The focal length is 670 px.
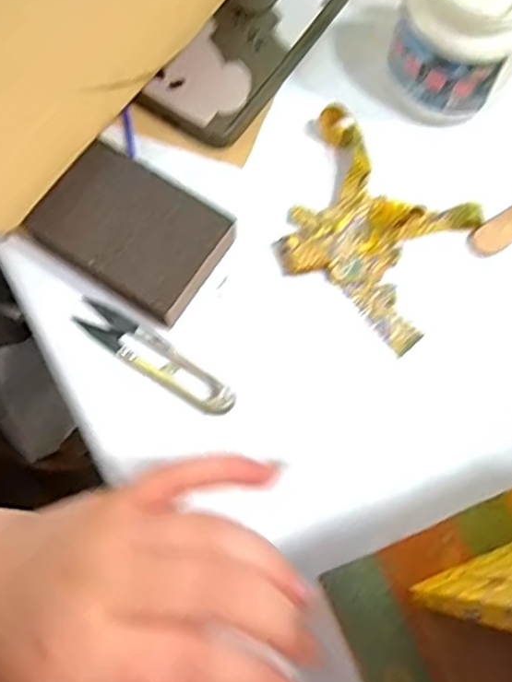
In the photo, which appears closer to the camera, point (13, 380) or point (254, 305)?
point (254, 305)

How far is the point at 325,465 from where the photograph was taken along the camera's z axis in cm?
36.2

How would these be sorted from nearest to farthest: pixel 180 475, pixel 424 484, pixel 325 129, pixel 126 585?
1. pixel 126 585
2. pixel 180 475
3. pixel 424 484
4. pixel 325 129

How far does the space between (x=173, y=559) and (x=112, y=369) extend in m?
0.15

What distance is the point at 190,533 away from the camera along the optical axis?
248 millimetres

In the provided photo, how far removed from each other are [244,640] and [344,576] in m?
0.12

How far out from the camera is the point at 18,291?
0.38m

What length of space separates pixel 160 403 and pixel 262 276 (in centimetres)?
9.5

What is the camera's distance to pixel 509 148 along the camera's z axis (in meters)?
0.42

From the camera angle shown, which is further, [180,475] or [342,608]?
[342,608]

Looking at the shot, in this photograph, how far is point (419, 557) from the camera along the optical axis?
1.128 ft

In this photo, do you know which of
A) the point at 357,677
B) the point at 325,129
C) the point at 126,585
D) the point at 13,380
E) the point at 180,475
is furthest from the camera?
the point at 13,380

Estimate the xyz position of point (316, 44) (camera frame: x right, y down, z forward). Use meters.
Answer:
(0.040, -0.197, 0.438)

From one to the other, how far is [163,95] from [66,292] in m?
0.14

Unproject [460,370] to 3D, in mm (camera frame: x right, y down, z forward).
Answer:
(116, 16, 378)

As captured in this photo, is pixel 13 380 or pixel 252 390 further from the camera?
pixel 13 380

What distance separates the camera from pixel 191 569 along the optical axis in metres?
0.24

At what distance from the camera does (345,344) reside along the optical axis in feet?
1.25

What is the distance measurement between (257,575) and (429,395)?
6.62 inches

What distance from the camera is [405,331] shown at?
37.8 centimetres

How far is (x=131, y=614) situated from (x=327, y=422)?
0.17 m

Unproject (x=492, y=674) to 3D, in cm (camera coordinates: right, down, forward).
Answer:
(11.6, 16.3, 33.2)

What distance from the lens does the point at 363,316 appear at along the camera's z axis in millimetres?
383
